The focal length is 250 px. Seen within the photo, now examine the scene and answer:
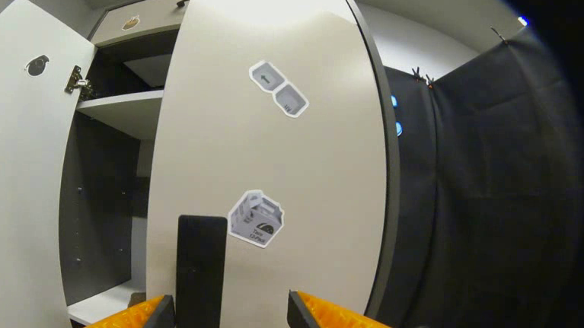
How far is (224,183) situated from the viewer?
0.758 feet

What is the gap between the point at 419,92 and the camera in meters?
1.06

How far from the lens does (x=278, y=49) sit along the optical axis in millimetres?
282

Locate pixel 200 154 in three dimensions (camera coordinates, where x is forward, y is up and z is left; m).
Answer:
(0.232, 0.012, 0.091)

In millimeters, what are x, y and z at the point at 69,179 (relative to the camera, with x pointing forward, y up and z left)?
(294, -20, 386)

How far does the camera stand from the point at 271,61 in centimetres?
27.4

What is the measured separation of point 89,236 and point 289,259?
16.32 inches

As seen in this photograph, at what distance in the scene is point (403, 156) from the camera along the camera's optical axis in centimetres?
97.0

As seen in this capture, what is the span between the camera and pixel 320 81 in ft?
0.93

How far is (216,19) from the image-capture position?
0.28m

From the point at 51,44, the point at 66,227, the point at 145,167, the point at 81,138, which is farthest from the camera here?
the point at 145,167

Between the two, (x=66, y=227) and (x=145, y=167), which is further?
(x=145, y=167)

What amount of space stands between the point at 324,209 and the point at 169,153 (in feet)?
0.57

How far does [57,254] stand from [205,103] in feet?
1.22

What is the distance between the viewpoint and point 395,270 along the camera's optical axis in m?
0.88

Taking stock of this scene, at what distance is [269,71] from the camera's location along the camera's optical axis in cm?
27.0

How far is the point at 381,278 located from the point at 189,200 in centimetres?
25.2

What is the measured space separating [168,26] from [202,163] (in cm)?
32.3

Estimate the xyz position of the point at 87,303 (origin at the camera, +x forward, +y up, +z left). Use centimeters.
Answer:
(27.3, -31.6, 38.8)

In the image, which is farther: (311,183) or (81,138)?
(81,138)

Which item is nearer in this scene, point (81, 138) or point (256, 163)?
point (256, 163)

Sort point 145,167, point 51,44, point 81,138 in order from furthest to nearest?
point 145,167 → point 81,138 → point 51,44

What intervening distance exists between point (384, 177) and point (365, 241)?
0.09 meters
